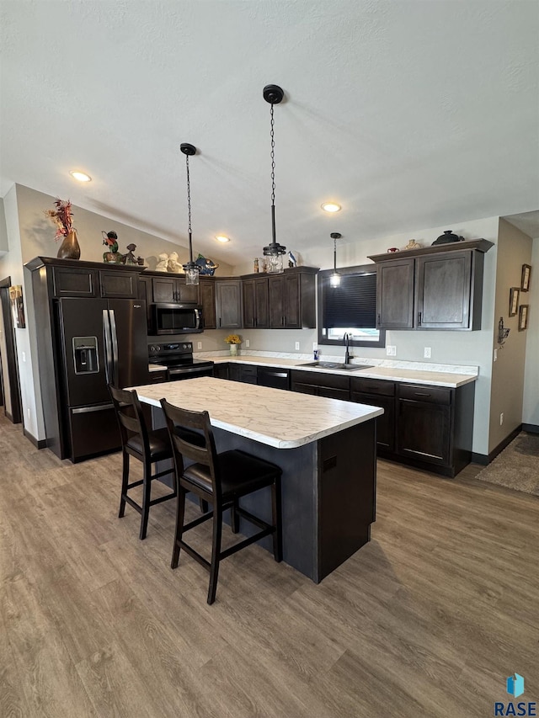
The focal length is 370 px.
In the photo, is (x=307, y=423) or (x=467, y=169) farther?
(x=467, y=169)

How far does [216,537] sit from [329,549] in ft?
2.29

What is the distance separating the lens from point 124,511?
2943 millimetres

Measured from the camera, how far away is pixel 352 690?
1519 mm

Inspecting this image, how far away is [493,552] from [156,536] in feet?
7.53

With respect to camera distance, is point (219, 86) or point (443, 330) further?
point (443, 330)

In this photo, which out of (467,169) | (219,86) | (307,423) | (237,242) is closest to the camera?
(307,423)

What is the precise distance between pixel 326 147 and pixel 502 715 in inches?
134

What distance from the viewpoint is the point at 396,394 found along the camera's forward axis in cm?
371

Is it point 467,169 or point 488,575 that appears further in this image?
point 467,169

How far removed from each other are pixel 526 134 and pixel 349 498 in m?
2.67

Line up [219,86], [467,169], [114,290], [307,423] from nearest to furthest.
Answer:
[307,423], [219,86], [467,169], [114,290]

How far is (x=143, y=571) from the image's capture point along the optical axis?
2.27 metres

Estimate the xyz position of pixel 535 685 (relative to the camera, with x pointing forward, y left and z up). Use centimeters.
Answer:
(153, -111, -137)

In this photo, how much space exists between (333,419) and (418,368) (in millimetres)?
2437

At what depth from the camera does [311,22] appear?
1.91m

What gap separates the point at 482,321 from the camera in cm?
368

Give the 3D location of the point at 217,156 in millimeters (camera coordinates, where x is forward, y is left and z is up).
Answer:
(3262, 462, 1801)

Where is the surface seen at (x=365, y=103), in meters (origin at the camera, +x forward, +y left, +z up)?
(2.38, -0.63, 1.66)

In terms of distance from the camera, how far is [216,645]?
1743mm

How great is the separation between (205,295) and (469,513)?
4.45 meters

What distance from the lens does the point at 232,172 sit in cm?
348

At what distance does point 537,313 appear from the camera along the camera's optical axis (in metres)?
4.53
